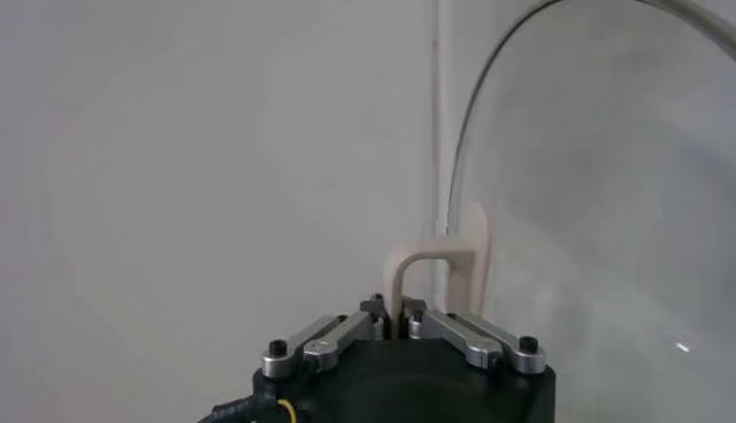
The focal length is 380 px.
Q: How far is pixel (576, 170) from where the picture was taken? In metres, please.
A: 0.225 m
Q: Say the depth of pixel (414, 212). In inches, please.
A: 22.1 in
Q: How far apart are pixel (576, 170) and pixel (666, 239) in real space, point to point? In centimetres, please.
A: 6.9 cm
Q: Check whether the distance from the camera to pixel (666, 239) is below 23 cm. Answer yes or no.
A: yes
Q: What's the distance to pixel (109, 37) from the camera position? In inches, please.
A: 17.7 in
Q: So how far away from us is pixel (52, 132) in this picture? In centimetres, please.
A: 48.1 cm
